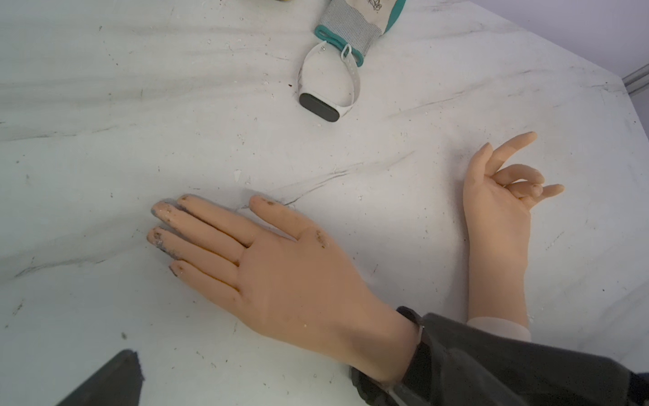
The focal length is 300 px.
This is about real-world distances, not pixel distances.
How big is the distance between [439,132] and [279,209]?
25.6 centimetres

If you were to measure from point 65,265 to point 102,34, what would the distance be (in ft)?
0.644

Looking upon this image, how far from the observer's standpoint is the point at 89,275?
0.644ft

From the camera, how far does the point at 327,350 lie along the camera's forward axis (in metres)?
0.209

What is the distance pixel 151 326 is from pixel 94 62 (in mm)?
215

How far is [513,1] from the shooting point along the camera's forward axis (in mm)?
581

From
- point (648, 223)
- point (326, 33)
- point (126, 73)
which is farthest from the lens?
point (648, 223)

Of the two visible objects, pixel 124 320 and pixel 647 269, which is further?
pixel 647 269

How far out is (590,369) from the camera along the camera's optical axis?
150mm

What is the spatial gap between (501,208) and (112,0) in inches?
17.19

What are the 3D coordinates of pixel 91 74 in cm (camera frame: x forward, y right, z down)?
(24.0, -20.1, -10.3)

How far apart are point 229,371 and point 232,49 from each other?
11.14 inches

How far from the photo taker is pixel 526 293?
1.198 feet

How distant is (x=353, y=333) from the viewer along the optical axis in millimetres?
209

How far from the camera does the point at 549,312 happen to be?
370 mm

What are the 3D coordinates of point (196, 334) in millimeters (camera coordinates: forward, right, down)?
(213, -93, 88)

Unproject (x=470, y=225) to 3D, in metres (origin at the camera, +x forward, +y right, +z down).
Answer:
(0.339, 0.151, 0.022)

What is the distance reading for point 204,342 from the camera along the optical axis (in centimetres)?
21.3

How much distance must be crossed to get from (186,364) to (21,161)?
182 millimetres

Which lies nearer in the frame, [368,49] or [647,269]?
[368,49]

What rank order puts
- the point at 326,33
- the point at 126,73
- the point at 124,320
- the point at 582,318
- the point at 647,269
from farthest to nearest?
the point at 647,269, the point at 582,318, the point at 326,33, the point at 126,73, the point at 124,320

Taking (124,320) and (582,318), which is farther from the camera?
(582,318)

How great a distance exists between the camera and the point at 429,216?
0.345 m
